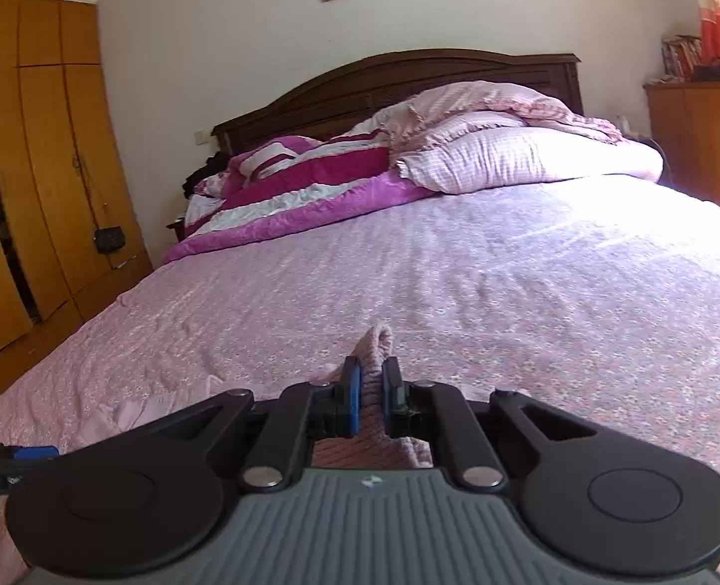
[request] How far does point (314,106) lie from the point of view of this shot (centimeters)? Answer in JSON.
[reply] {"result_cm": 188.2}
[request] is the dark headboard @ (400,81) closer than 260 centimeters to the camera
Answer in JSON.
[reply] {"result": true}
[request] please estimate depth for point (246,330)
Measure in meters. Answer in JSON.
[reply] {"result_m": 0.547}
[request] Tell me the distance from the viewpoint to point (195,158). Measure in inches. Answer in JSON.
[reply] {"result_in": 86.5}
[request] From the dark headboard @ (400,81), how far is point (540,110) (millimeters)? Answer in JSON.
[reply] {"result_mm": 945}
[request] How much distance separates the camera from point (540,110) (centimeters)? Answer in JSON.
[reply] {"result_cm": 106.9}
